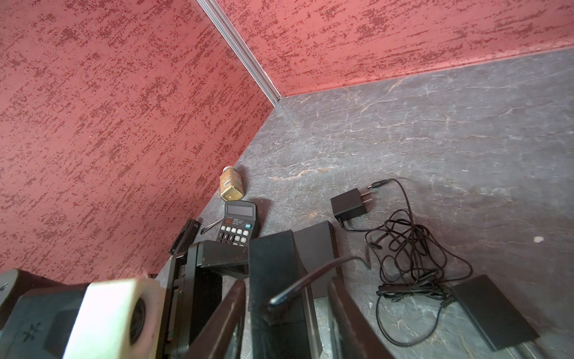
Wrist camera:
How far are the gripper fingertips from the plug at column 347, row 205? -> approx. 25 centimeters
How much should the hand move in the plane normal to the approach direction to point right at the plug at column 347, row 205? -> right 11 centimeters, down 10 centimeters
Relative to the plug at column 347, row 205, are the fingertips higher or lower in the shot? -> lower
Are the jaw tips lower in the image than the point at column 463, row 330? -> no
